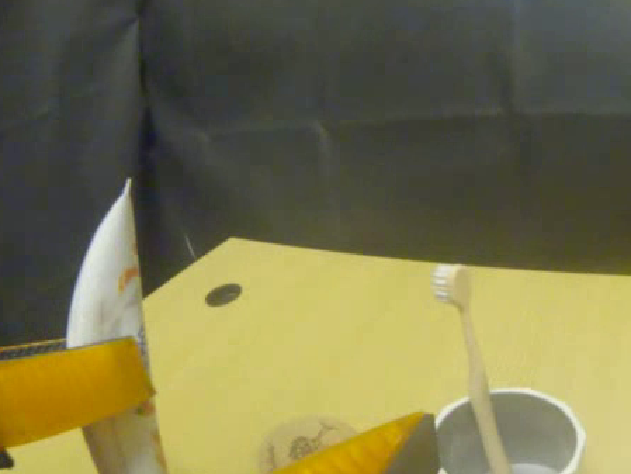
Input: Give me the range from the camera to the round coaster at <305, 438>. [m]
Output: 0.34
Input: Depth reading at pixel <200, 291>? [m]
Output: 0.64
Input: In this picture, how far from the camera is pixel <267, 134>? [m]
Output: 0.75
Input: Along the viewing direction, how far away is pixel <280, 386>? [m]
Output: 0.41
Input: Of pixel <190, 21> and pixel <481, 135>, is the latter farther from the camera?
Output: no
Input: In this image, is pixel <616, 21> over 0.7 meters away from the camera?
Output: no
Input: dist the round coaster at <305, 438> to pixel <416, 69>? [m]
Output: 0.48
